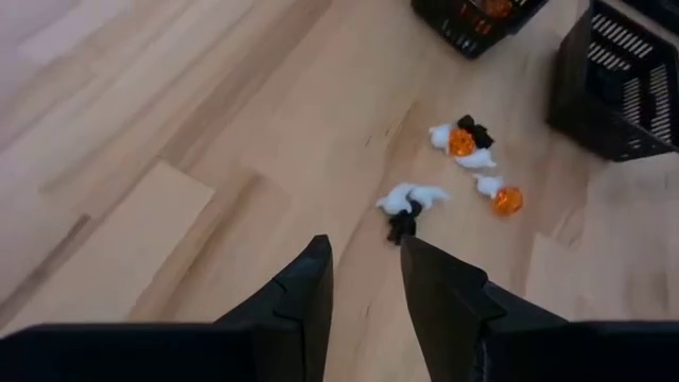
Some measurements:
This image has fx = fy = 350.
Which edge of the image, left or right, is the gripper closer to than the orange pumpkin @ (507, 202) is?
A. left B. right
A
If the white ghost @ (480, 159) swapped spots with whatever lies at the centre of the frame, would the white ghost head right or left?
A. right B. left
B
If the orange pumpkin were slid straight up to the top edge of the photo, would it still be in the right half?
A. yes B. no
A
